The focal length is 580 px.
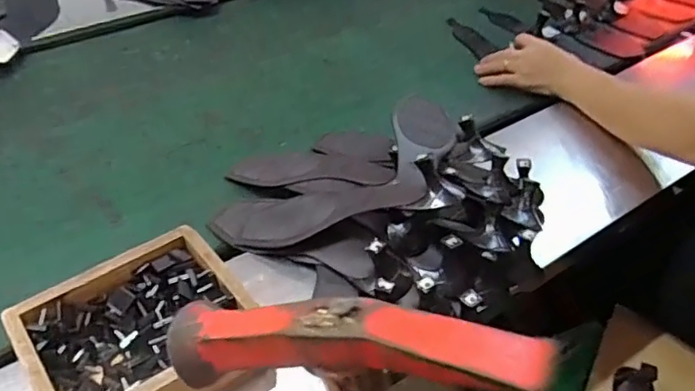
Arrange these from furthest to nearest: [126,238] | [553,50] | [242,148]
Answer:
[553,50] → [242,148] → [126,238]

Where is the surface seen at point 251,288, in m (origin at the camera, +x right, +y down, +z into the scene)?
(-0.098, 0.095, 0.585)

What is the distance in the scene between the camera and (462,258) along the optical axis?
0.574 metres

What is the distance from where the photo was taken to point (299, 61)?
93.7 centimetres

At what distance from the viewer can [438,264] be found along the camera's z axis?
1.893 ft

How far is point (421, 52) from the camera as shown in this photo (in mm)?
989

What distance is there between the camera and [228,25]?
3.235 feet

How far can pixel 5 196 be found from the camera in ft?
2.229

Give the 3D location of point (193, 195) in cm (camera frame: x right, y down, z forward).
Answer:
(-18.7, 0.0, 69.8)

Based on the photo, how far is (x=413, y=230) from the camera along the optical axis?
23.22 inches

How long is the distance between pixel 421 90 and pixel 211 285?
1.701 feet

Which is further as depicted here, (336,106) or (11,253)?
(336,106)

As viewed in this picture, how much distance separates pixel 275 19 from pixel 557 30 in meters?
0.491

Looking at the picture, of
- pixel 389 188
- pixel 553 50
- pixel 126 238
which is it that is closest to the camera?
pixel 389 188

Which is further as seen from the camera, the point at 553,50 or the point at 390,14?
the point at 390,14

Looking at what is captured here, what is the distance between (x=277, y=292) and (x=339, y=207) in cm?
10.7

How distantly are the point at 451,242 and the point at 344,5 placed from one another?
66.7cm

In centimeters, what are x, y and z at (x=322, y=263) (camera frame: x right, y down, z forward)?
(-2.6, 6.9, 59.4)

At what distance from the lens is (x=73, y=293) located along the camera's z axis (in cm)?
50.2

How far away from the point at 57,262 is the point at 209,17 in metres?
0.540

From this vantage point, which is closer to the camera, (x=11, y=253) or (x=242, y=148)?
(x=11, y=253)

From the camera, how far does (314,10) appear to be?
3.472ft

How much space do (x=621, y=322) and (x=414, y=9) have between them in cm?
65.6
